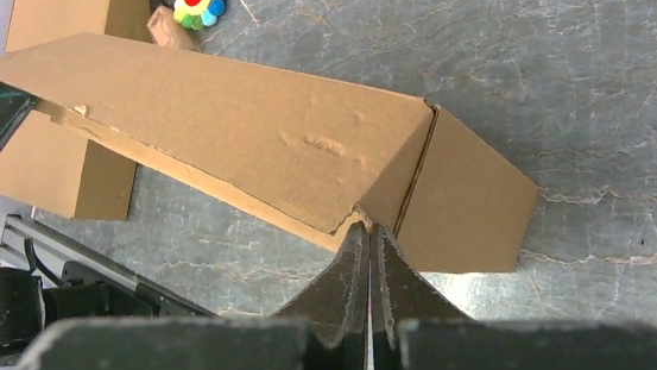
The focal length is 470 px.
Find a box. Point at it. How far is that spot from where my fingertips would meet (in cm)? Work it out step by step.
Where the fingertips would meet: at (372, 234), depth ~ 14.9 cm
Box: at (315, 155), depth ~ 15.3 cm
Forward = object depth - fingertip depth = 15.3 - 14.9 = 0.4 cm
Right of the fingertips ~ -1.9 cm
Down from the fingertips ~ -2.5 cm
Straight-line distance = sqrt(forward**2 + right**2 + down**2) = sqrt(0.4**2 + (-1.9)**2 + (-2.5)**2) = 3.2 cm
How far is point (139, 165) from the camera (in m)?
0.55
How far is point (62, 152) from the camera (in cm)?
52.1
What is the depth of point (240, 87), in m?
0.20
